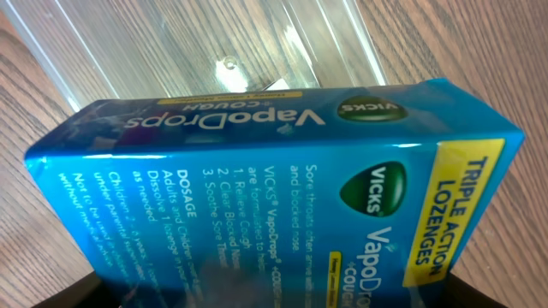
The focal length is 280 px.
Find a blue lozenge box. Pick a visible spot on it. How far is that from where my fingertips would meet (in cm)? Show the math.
Where the fingertips would meet: at (270, 254), depth ≈ 9.5 cm
Blue lozenge box: at (292, 198), depth ≈ 5.1 cm
Forward = object depth - fingertip depth = 5.1 - 9.5 = -4.4 cm
Right of the fingertips ≈ 0.4 cm
Down from the fingertips ≈ -2.7 cm
Distance = √(forward² + right² + down²) = √((-4.4)² + 0.4² + (-2.7)²) = 5.2 cm
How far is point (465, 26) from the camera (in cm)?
21.7
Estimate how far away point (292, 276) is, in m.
0.062
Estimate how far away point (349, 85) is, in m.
0.224
